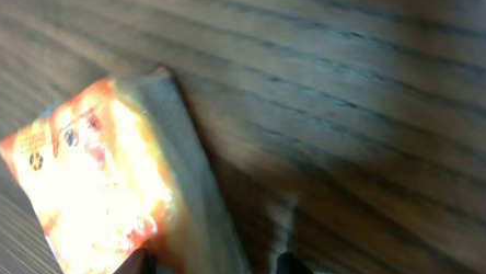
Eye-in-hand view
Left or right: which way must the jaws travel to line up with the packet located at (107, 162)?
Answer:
Left.
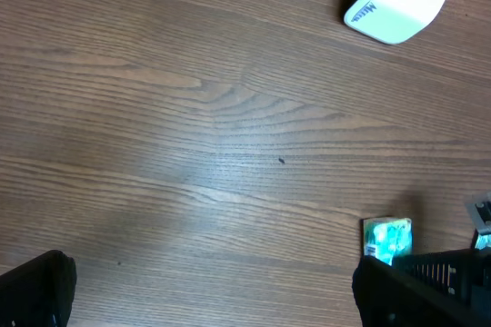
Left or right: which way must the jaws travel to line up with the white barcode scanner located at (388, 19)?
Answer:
Right.
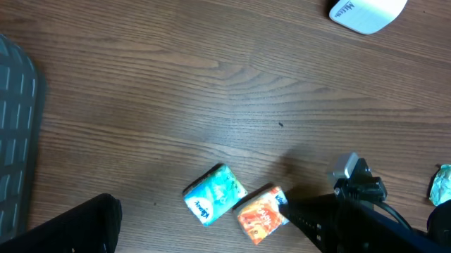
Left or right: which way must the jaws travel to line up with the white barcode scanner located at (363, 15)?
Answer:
Right.
